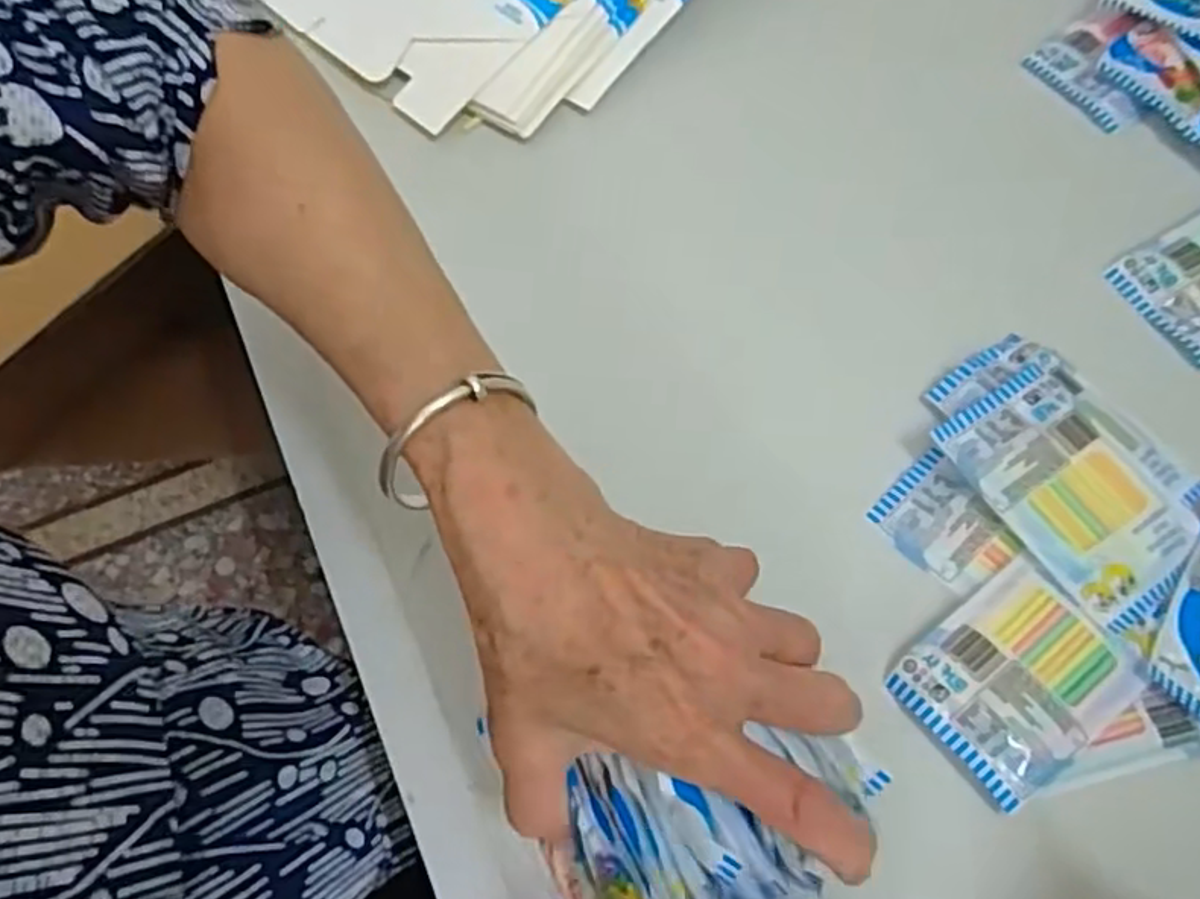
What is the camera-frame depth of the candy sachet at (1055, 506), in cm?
36.9
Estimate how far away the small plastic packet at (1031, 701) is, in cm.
34.5
